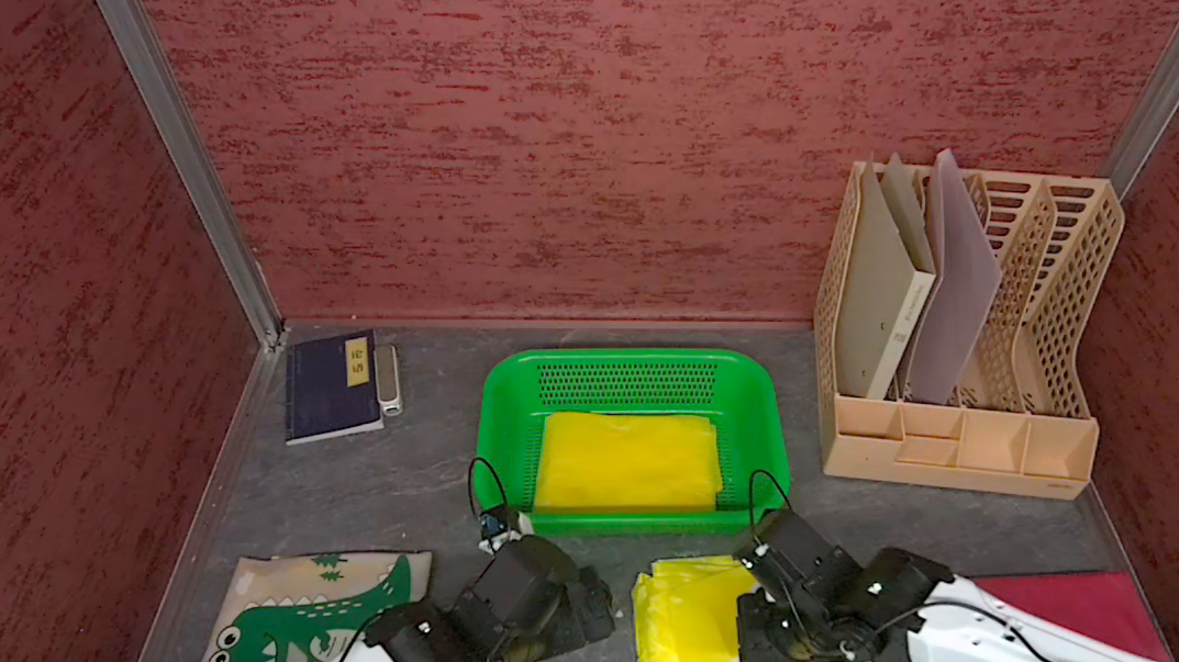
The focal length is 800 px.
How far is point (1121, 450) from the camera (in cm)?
105.1
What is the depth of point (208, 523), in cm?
106.3
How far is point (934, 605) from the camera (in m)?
0.556
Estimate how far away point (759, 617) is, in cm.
74.0
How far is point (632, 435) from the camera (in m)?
1.085
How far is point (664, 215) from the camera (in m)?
1.112
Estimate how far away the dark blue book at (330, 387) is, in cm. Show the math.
Opposite edges: (284, 396), (376, 378)
Actual span ~ 13.1 cm
Span in the image = sqrt((376 - 284)**2 + (396 - 378)**2) = 94 px
Distance from the camera = focal length * actual span / span in the image = 800 * 13.1 / 94 = 111.5 cm
